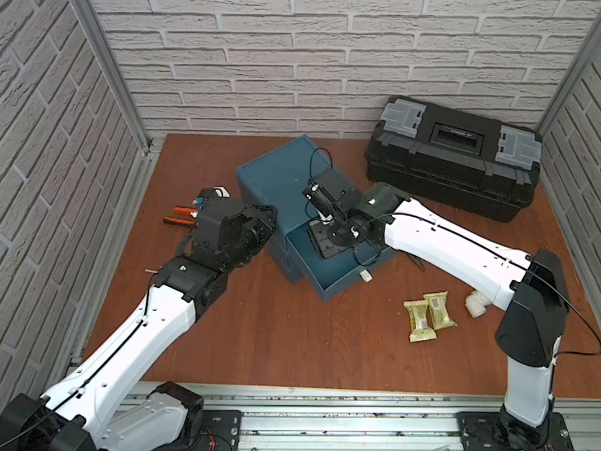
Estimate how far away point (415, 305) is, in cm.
89.7
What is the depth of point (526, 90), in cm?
112.2
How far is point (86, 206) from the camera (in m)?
0.972
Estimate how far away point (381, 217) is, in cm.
56.7
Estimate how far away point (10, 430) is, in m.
0.397
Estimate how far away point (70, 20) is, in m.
0.909
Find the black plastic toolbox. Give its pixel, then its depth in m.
(459, 158), 0.970 m
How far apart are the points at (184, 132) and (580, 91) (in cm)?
111.2
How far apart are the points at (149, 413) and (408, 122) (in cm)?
81.2
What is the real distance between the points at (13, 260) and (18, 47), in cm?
38.5
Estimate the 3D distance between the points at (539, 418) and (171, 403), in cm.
57.1
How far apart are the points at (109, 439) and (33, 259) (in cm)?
44.9
